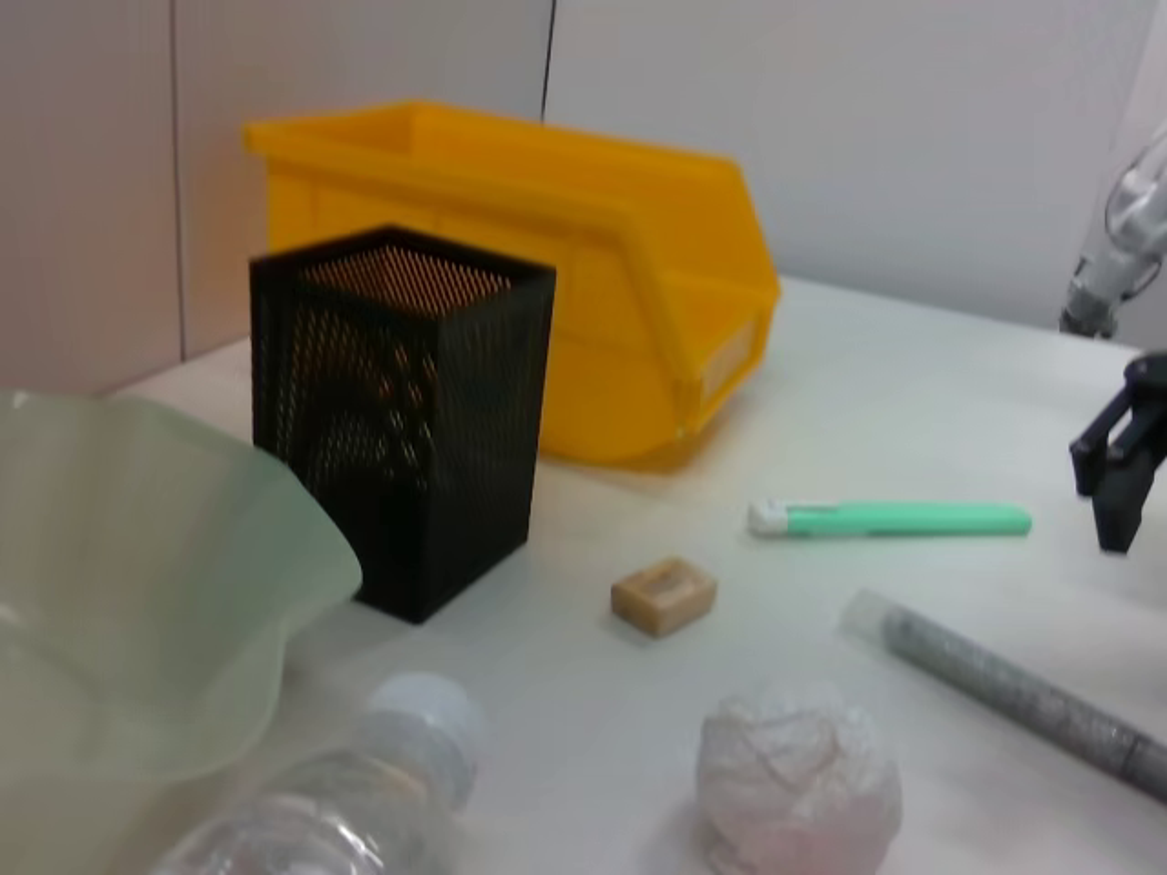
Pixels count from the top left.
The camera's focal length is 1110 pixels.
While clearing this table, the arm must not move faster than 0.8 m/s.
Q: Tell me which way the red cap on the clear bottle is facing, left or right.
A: The bottle's cap is white, not red.
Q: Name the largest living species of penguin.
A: The emperor penguin
Q: Looking at the picture, what's the actual width of the pen holder at column 403, row 420?
A: 99 millimeters
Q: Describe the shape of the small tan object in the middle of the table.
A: It is a small rectangular block.
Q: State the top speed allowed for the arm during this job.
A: The arm may move at up to 0.8 m/s.
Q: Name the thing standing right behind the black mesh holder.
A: A yellow-orange plastic bin
